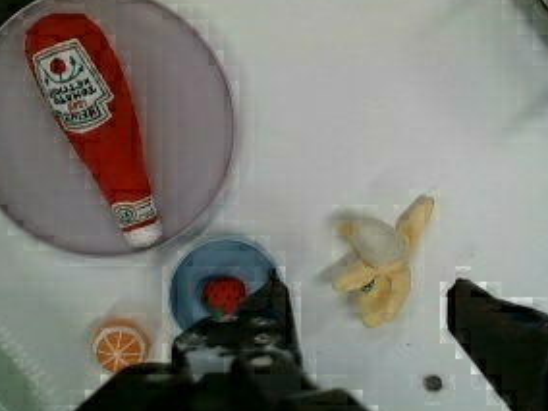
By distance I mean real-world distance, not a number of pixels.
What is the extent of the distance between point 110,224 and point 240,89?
180 mm

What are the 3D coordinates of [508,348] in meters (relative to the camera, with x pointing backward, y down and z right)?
(-0.144, 0.034, 0.055)

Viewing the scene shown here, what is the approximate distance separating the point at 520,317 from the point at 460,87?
0.480 metres

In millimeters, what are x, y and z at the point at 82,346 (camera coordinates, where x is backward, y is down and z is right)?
(-566, 134, -183)

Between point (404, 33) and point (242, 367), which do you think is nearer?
point (242, 367)

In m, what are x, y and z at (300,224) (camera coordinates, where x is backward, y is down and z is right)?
(-0.577, 0.019, 0.025)

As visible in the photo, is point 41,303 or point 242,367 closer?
point 242,367

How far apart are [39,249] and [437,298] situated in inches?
15.10

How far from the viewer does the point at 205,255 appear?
56.2 cm

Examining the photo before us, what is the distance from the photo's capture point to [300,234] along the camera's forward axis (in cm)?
57.7

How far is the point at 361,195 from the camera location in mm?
580

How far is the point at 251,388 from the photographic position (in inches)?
3.95

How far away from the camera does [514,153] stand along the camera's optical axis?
58.5 centimetres

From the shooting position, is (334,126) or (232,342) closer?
(232,342)

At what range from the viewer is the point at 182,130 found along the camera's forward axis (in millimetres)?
565

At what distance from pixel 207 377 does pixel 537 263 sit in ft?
1.780

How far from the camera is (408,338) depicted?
0.578m

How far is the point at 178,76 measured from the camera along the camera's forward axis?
0.571m

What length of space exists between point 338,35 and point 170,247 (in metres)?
0.263

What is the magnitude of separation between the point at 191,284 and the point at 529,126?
14.12 inches

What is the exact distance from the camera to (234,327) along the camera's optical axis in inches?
5.02
